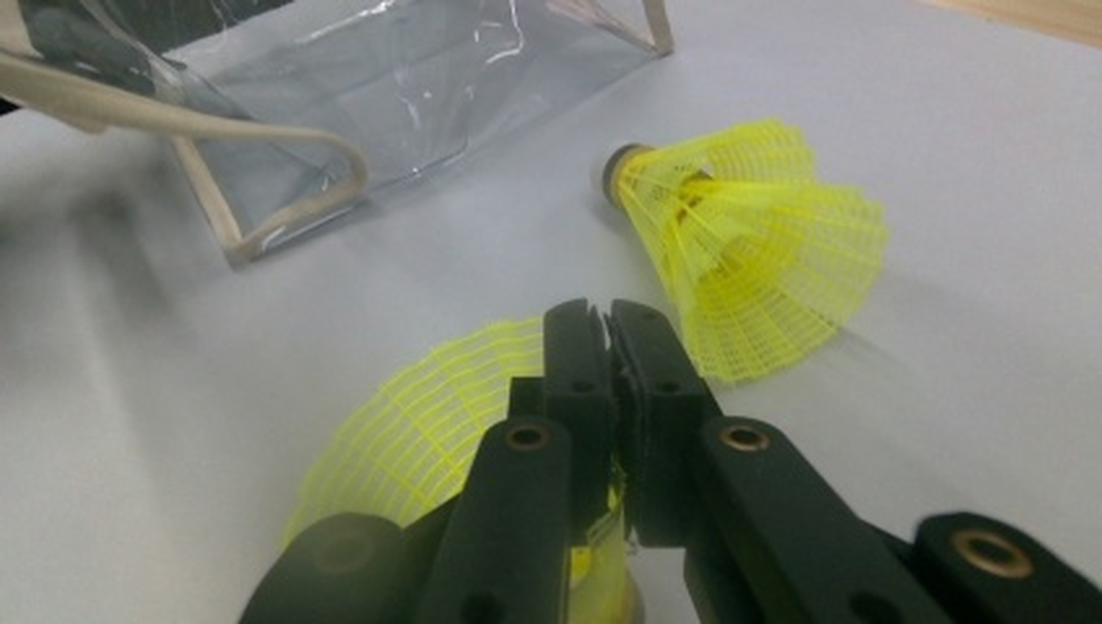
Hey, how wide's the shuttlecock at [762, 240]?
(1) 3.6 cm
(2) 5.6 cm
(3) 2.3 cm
2
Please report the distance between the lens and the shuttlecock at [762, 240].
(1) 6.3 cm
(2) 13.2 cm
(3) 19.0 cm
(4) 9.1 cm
3
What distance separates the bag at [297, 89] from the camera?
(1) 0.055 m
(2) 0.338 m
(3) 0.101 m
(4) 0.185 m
2
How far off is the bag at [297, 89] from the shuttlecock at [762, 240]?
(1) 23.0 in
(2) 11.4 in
2
